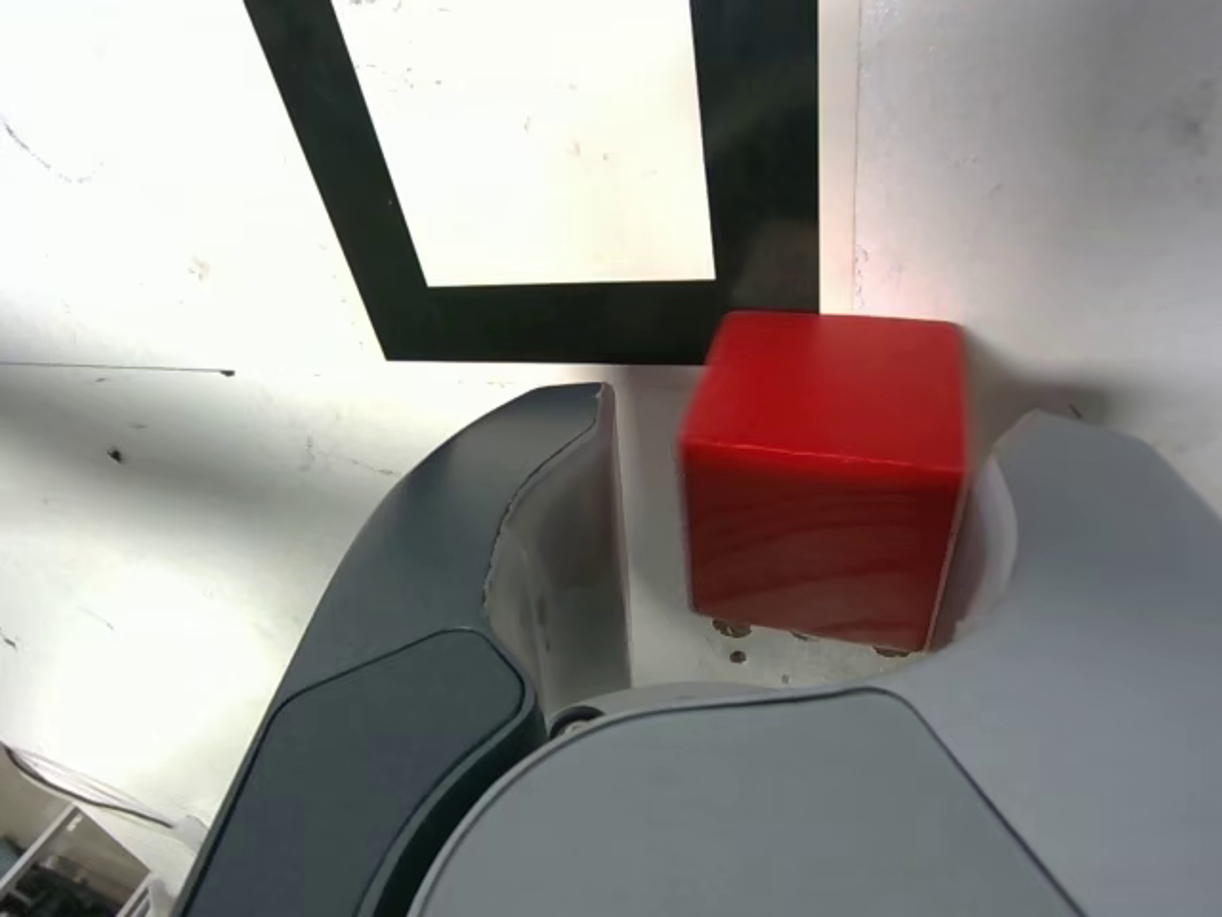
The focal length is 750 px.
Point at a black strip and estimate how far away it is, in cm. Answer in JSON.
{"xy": [757, 62], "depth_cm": 11.1}
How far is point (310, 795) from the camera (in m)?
0.06
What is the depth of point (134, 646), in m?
0.34
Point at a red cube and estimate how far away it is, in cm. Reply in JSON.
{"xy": [825, 438], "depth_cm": 10.4}
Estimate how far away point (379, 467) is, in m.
0.20
